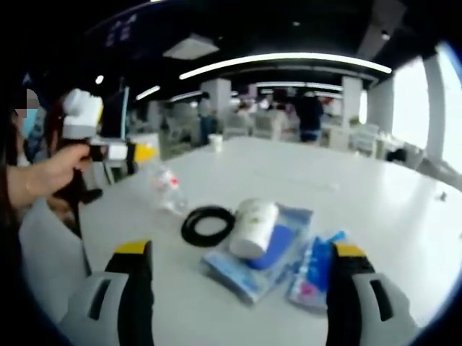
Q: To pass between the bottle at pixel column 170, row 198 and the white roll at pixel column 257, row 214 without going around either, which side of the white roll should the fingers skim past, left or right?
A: left
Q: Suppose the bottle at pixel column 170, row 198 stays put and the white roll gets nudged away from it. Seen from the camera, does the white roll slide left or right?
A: right
